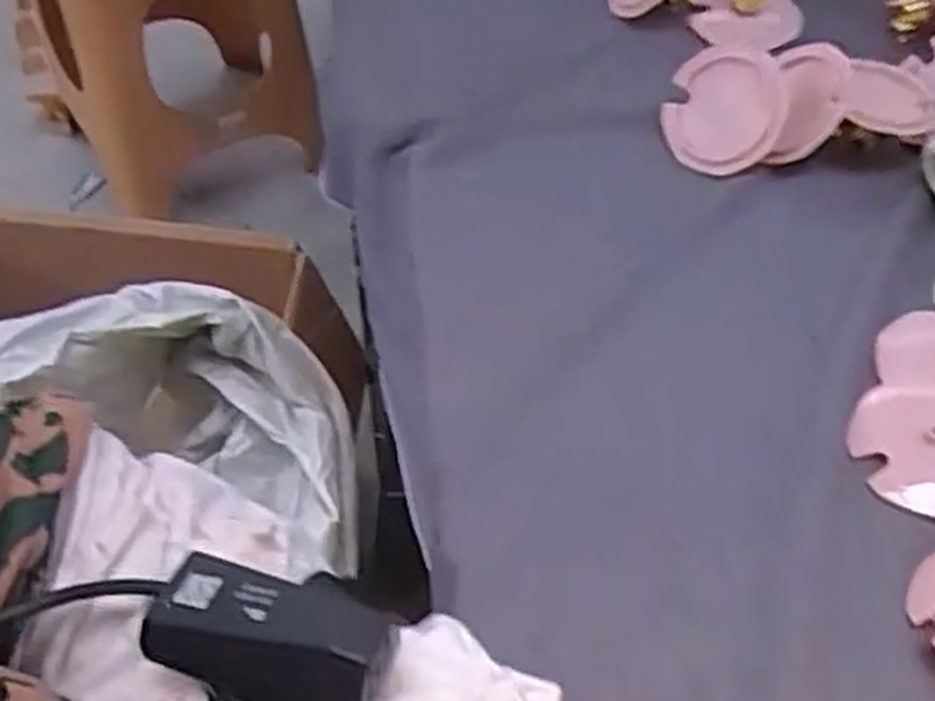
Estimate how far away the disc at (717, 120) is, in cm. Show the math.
Opposite edges: (724, 46), (724, 177)
Actual size ≈ 8.0 cm
Size in the image = 177 - 46 = 131 px
Focal length ≈ 970 px
Distance from the camera = focal length × actual size / size in the image = 970 × 8.0 / 131 = 59.2 cm
